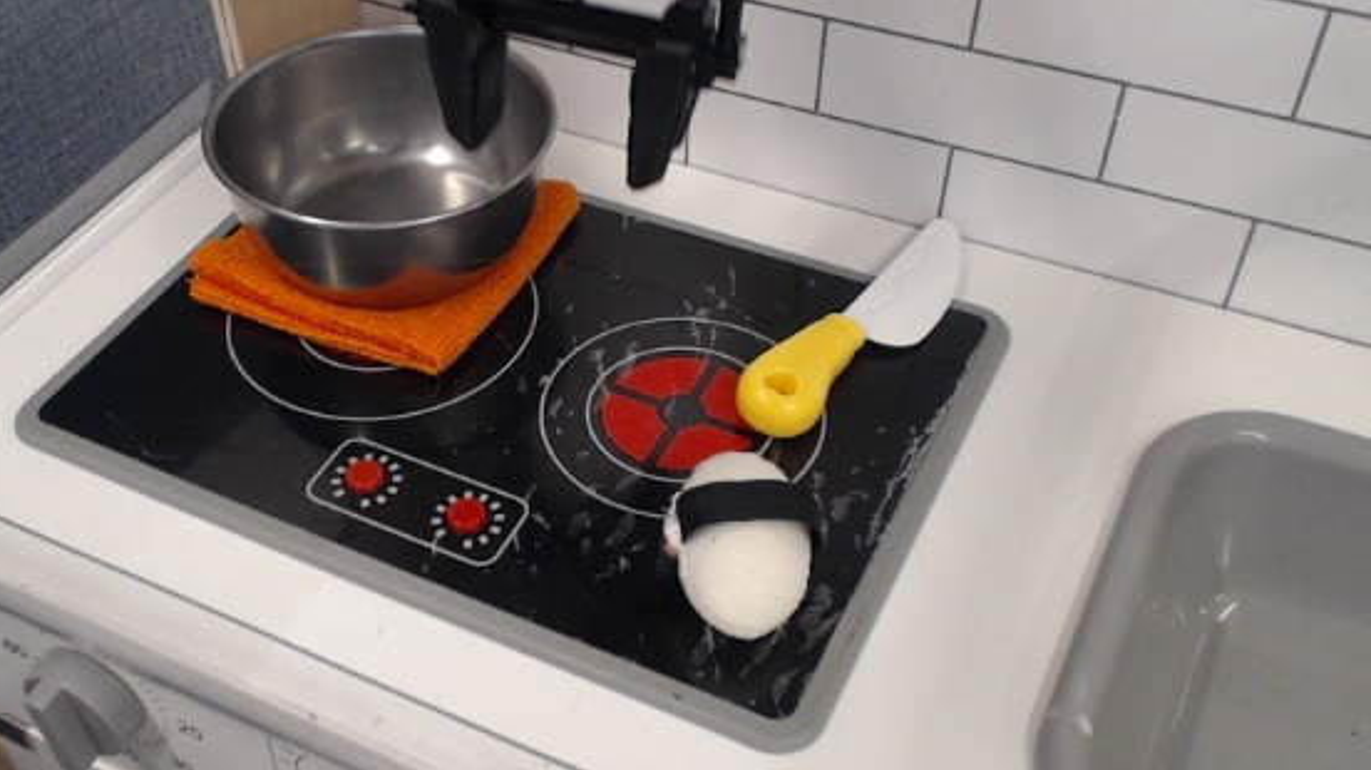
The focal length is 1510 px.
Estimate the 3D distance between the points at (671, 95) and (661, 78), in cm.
0.6
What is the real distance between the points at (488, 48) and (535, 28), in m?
0.025
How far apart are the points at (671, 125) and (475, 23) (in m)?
0.064
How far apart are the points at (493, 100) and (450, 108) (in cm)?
2.0
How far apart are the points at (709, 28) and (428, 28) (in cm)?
8.1
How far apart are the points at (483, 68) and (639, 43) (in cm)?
5.3
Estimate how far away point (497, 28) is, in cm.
44.0
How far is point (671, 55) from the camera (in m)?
0.414
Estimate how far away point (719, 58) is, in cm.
42.0
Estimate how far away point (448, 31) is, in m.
0.435
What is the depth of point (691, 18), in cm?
41.5
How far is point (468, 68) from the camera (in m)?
0.442
